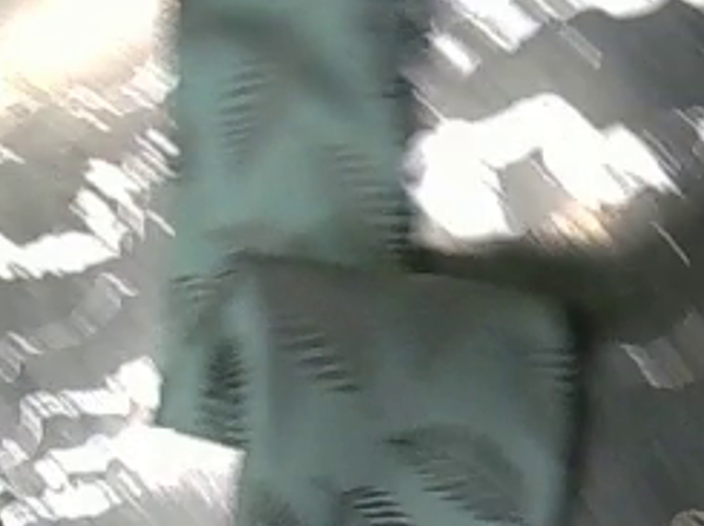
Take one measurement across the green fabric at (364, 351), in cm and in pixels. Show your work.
True span ≈ 10.5 cm
Endpoints: (164, 366), (568, 336)
Span in pixels = √((568 - 164)² + (366 - 336)²) = 405 px
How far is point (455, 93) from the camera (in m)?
0.26
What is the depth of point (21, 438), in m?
0.31
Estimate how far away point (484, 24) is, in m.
0.26
